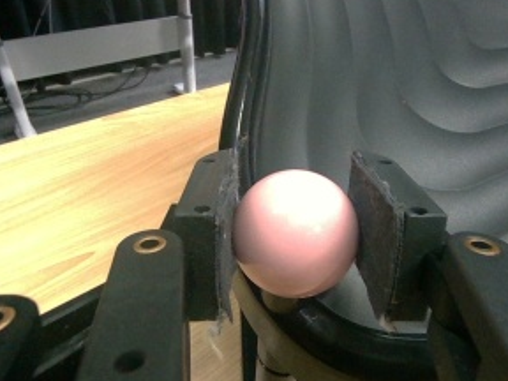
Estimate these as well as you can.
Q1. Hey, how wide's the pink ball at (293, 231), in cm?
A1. I'd say 3.2 cm.

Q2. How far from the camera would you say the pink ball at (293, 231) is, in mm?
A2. It's roughly 87 mm from the lens.

